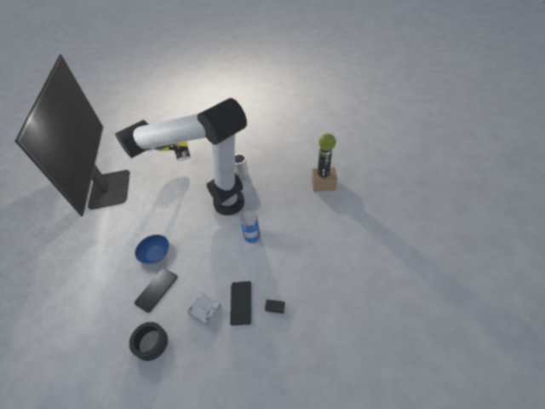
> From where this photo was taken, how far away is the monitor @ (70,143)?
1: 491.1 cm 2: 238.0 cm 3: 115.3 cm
3
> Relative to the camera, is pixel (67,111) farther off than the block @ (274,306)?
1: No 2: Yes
2
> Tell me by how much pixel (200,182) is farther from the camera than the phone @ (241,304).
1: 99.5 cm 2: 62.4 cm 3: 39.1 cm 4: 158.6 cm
3
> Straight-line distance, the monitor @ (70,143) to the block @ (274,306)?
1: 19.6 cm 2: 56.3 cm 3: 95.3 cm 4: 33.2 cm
3
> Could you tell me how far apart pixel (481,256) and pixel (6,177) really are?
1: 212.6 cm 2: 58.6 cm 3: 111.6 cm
1
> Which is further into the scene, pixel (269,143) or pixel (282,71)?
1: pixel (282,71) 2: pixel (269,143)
1
